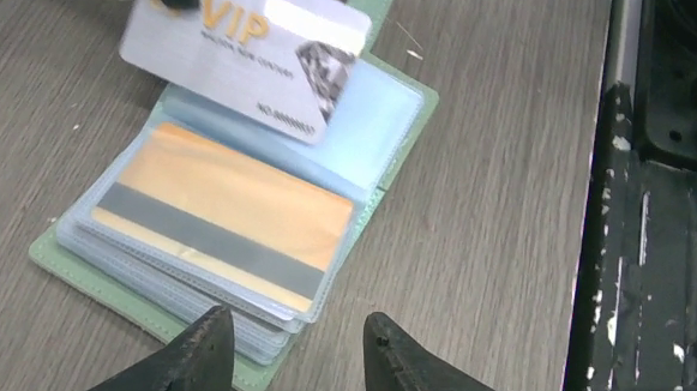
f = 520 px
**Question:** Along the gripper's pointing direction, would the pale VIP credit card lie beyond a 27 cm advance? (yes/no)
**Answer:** No

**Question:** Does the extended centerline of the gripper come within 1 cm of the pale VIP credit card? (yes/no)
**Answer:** No

